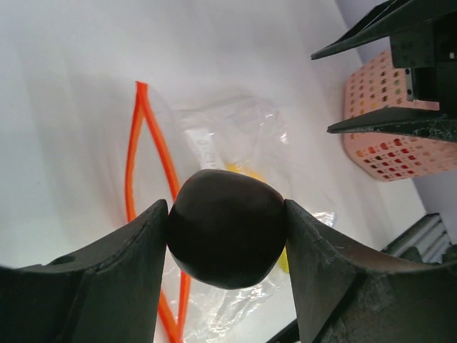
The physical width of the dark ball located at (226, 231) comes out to 0.05 meters.
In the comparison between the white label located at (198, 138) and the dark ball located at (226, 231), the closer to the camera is the dark ball.
